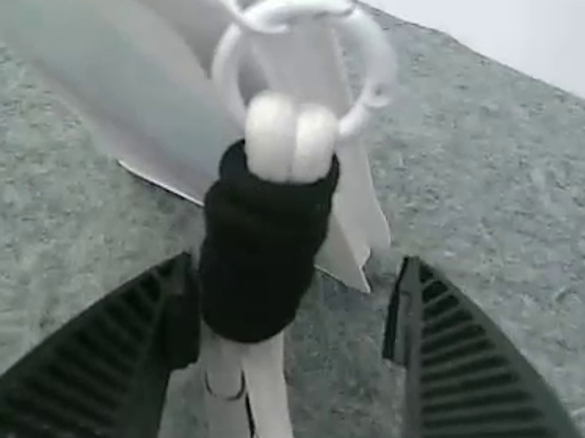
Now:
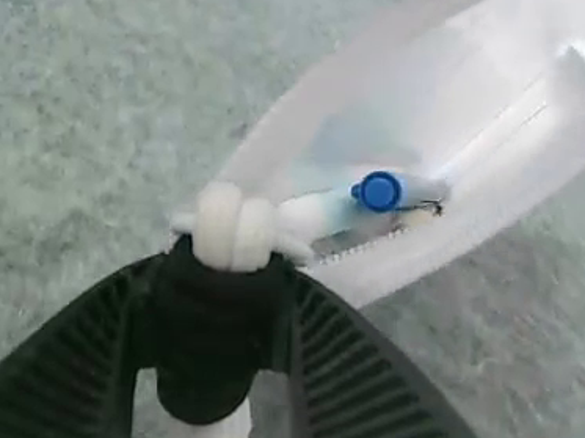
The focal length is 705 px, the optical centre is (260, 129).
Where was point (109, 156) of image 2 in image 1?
[14, 321]
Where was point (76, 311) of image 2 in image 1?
on the gripper
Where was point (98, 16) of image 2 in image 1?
out of view
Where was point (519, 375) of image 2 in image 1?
out of view
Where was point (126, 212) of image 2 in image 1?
hidden
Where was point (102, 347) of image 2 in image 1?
on the gripper
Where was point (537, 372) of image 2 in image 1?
out of view
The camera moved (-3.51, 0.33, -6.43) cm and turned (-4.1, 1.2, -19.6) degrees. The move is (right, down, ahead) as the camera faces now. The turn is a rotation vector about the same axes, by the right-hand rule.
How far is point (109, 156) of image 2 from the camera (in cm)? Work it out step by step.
Same point in image 1: (14, 321)
Lens distortion: small
With the camera's turn undone = (14, 321) rotated by (4.1, -1.2, 19.6) degrees = (-41, 175)
Shift in x = -41 − 109 = -150 px
Pixels from centre = -41 − 260 = -301 px
Depth = (focal length × move right − pixels from centre × move ahead) / shift = (705 × (-3.51) − (-301) × (-6.43)) / (-150) = (-2474.55 − 1935.43) / (-150) = -4409.98 / (-150) = 29.4 cm
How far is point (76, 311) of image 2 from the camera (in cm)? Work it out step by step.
Same point in image 1: it moves with the camera, so can't triangulate
Depth ≈ 10.6 cm
